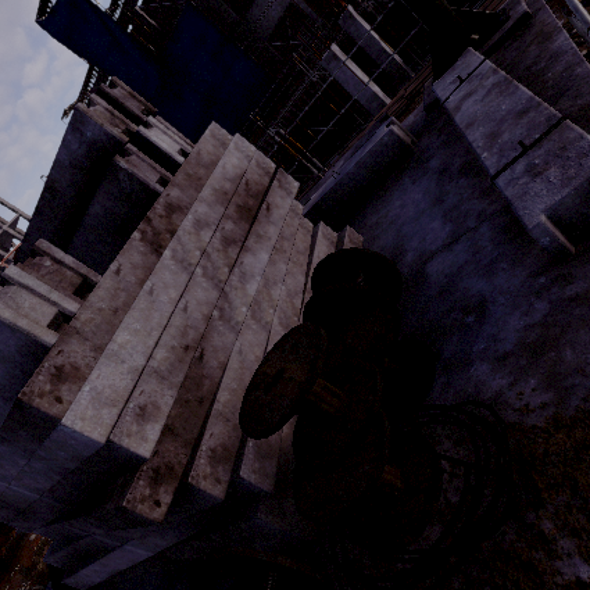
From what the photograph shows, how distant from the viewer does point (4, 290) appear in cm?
283

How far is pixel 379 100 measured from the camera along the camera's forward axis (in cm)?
1687

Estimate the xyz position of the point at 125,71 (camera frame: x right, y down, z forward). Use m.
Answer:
(-11.86, -15.24, 31.87)

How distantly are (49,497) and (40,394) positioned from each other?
1.96m

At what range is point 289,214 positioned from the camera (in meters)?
5.63

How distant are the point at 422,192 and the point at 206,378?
3540 mm

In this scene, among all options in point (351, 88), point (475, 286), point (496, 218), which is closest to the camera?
point (475, 286)

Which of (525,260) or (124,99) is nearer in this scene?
(525,260)

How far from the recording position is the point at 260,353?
13.1ft

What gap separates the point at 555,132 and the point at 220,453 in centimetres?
334

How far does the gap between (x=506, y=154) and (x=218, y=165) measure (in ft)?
9.03

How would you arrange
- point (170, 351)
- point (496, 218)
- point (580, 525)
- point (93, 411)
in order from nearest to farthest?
point (580, 525), point (93, 411), point (170, 351), point (496, 218)

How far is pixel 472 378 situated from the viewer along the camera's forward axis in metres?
3.10

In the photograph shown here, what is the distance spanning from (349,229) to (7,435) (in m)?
4.51

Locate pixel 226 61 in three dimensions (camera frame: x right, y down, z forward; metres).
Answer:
(-4.60, -15.01, 30.64)

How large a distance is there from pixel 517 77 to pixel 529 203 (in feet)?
9.60

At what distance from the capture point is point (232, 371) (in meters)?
3.65

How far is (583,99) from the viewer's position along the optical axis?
410cm

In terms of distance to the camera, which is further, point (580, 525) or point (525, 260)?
point (525, 260)

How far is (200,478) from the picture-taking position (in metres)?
2.93

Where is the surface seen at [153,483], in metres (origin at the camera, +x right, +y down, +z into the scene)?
(-0.98, 1.30, 2.87)

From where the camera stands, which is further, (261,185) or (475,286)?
(261,185)

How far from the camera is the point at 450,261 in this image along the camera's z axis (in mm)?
4177
